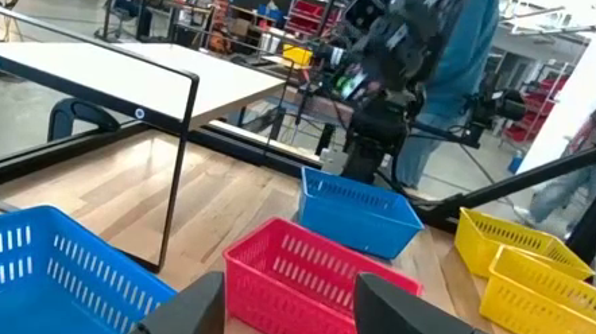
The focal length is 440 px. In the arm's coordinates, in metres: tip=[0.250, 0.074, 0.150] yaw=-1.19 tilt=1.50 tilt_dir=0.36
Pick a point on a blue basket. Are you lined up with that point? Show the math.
Blue basket: at (360, 214)
Going straight down, the gripper lands: below the picture
Offset right in the picture ≈ 0.148 m
Offset up in the picture ≈ 0.391 m
Picture right, in the arm's axes = (cos(yaw), sin(yaw)) = (cos(-1.19), sin(-1.19)) = (0.372, -0.928)
Picture up, in the arm's axes = (-sin(yaw), cos(yaw)) = (0.928, 0.372)
Move = offset right × picture right + offset up × picture up = 0.148 × (0.372, -0.928) + 0.391 × (0.928, 0.372) = (0.418, 0.008) m
New position = tip + move = (0.250, 0.074) + (0.418, 0.008) = (0.668, 0.082) m
Length of the move = √(0.418² + 0.008²) = 0.418 m
Lined up (within 0.02 m)? 0.418 ≥ 0.02, so no
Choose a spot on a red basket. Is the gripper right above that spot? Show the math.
Red basket: at (291, 270)
Going straight down, the gripper lands: below the picture
Offset right in the picture ≈ 0.066 m
Offset up in the picture ≈ 0.286 m
Picture right, in the arm's axes = (cos(yaw), sin(yaw)) = (cos(-1.19), sin(-1.19)) = (0.372, -0.928)
Picture up, in the arm's axes = (-sin(yaw), cos(yaw)) = (0.928, 0.372)
Move = offset right × picture right + offset up × picture up = 0.066 × (0.372, -0.928) + 0.286 × (0.928, 0.372) = (0.290, 0.045) m
New position = tip + move = (0.250, 0.074) + (0.290, 0.045) = (0.540, 0.119) m
Length of the move = √(0.290² + 0.045²) = 0.293 m
Lined up (within 0.02 m)? 0.293 ≥ 0.02, so no
